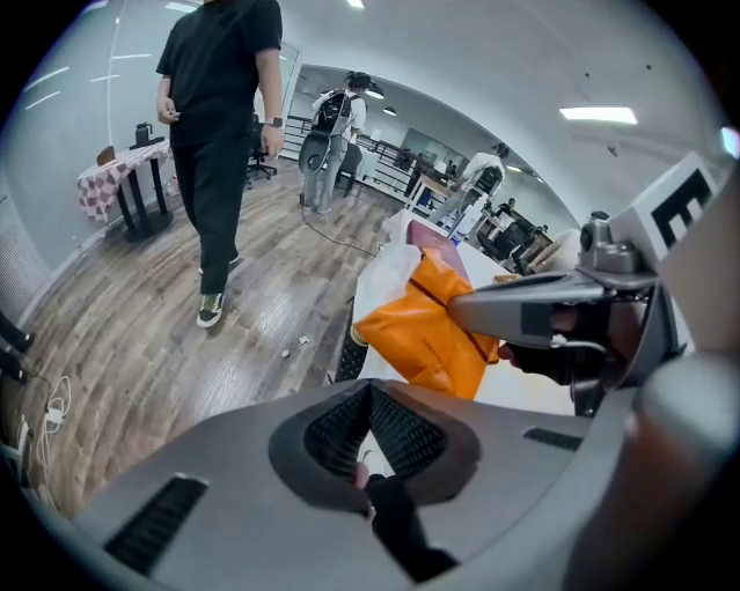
Tell me the distance from the camera to pixel (206, 294). Give it in feet. 2.4
From the camera, how far is pixel (426, 202)? Give it in feet. 11.5
In this image, is pixel (478, 320) over 0.2 feet away from the camera? Yes
Please report how much more distance separates the camera from pixel (364, 179) than from pixel (412, 285). Give it in feet. 10.4
Camera-to-pixel (394, 182) range? Give it in feet. 11.1
